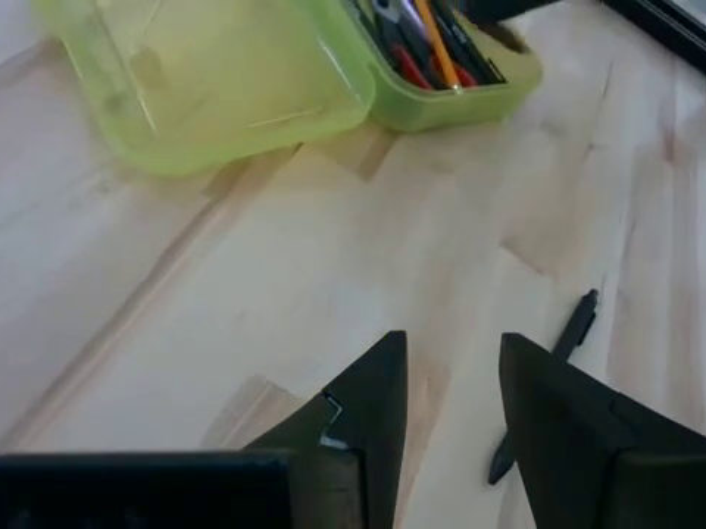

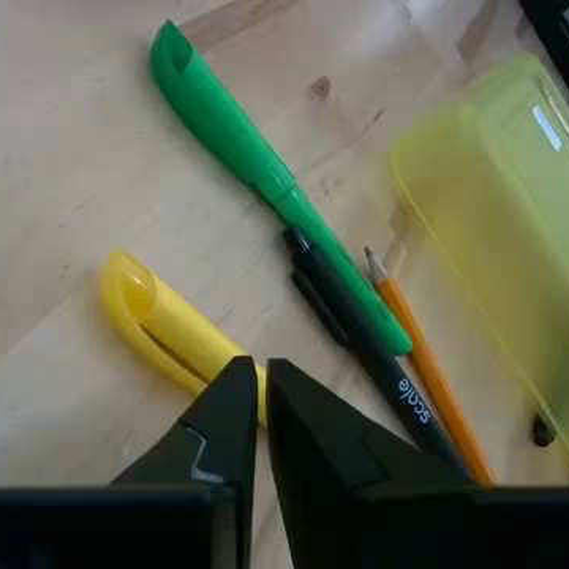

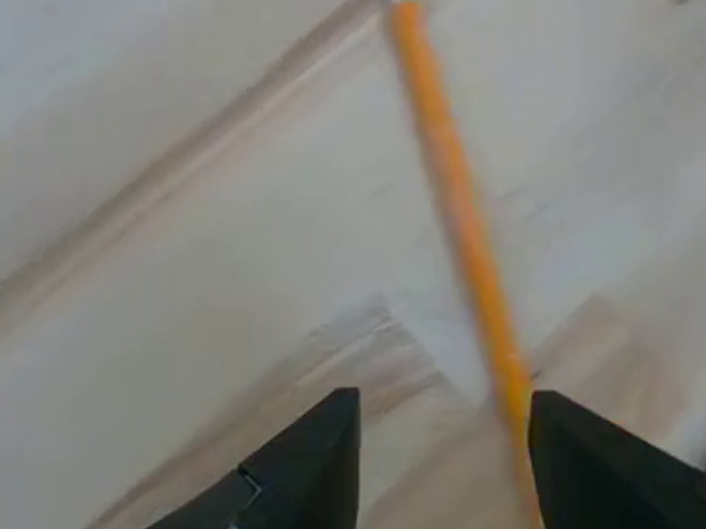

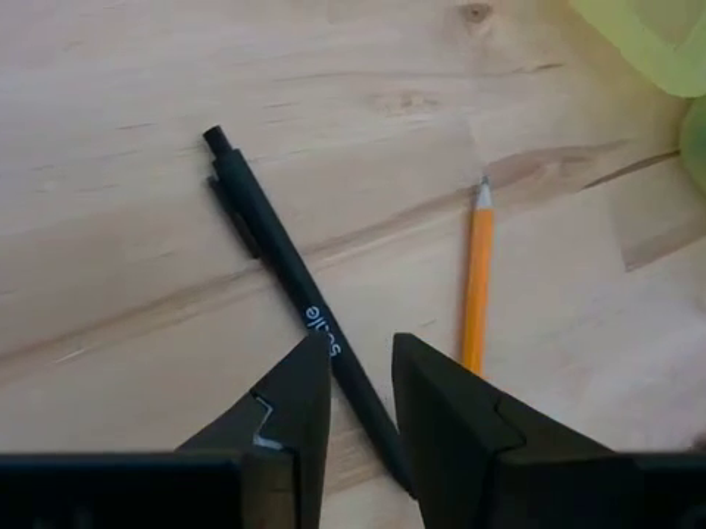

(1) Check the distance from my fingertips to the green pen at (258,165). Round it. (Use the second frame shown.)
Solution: 8 cm
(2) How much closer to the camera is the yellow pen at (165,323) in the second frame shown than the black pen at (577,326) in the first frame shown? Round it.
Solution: 16 cm
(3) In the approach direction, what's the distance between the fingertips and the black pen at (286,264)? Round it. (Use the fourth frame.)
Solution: 5 cm
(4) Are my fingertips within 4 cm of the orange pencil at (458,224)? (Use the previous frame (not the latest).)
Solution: Nope
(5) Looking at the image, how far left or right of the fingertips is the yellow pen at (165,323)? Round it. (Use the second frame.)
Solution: Left by 2 cm
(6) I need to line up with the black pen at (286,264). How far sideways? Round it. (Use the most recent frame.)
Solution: Left by 2 cm
